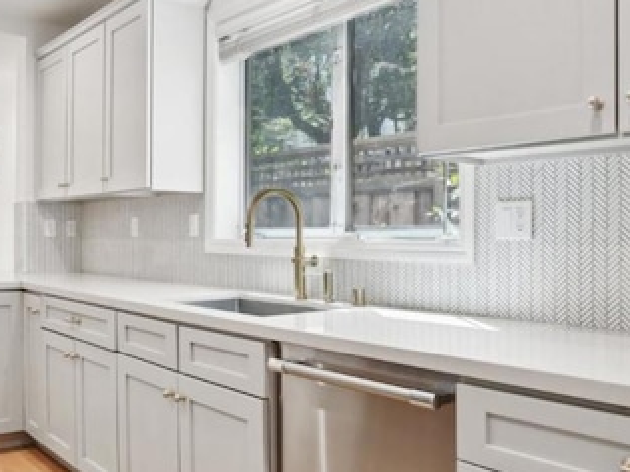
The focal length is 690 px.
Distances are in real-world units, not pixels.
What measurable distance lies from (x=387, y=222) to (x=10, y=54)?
11.3 ft

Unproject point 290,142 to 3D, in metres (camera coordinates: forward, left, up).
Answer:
(3.01, 0.11, 0.41)

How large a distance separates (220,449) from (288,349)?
17.5 inches

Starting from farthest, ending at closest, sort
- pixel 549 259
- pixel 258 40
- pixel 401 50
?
1. pixel 258 40
2. pixel 401 50
3. pixel 549 259

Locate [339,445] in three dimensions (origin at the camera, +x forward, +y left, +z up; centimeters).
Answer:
(171, -6, -52)

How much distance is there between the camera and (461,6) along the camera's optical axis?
68.4 inches

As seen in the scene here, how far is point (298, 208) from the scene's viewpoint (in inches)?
97.6

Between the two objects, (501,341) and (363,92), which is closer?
(501,341)

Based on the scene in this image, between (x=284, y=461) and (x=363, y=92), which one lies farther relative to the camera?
(x=363, y=92)

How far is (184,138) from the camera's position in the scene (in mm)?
3195

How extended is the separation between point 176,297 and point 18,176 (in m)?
2.16

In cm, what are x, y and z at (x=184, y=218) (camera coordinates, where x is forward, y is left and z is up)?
(343, 66, 9)

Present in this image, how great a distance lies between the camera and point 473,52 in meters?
1.71

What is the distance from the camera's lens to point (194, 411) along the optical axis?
2.16 meters

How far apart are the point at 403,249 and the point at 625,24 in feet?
3.45

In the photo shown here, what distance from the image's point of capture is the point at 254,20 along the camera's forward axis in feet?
9.80

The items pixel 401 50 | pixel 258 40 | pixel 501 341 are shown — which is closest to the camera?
pixel 501 341

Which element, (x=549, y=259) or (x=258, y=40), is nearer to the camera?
(x=549, y=259)

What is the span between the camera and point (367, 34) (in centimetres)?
264

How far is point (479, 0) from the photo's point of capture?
1703 mm

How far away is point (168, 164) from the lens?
3.14 metres

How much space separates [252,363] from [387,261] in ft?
2.23

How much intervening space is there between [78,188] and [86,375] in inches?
49.8
